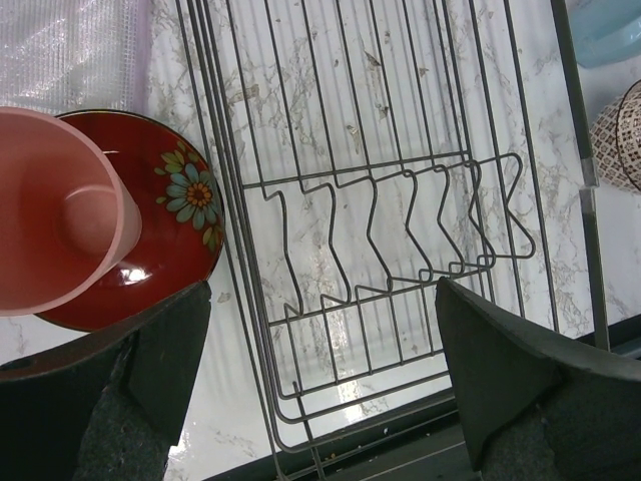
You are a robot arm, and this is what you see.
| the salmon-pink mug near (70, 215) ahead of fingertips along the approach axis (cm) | 11.1 |
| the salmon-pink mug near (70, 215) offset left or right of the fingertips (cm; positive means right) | -18.1 |
